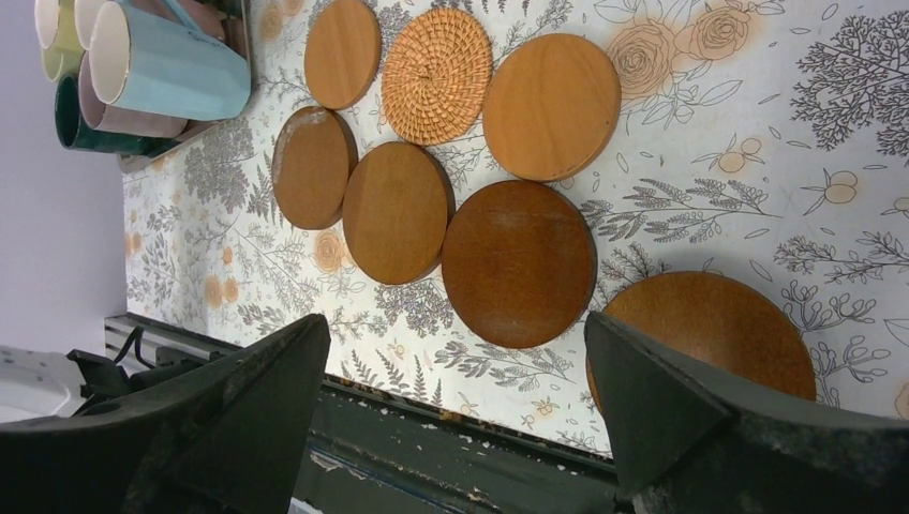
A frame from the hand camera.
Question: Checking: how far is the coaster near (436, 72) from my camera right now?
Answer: about 33.4 cm

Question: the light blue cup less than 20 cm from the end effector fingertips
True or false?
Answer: false

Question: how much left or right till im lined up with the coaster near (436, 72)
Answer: 1.6 cm to the left

